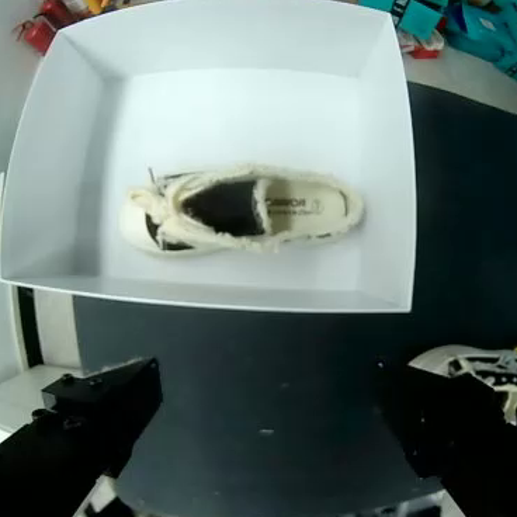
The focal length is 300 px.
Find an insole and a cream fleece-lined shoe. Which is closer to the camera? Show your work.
Insole: pixel (302, 207), depth ≈ 32.0 cm
Cream fleece-lined shoe: pixel (246, 207), depth ≈ 27.6 cm
Depths: 27.6 < 32.0
Closer: cream fleece-lined shoe
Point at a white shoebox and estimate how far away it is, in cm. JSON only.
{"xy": [215, 80], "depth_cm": 33.8}
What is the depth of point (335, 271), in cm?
34.3
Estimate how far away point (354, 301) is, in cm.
25.8
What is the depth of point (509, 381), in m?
0.262
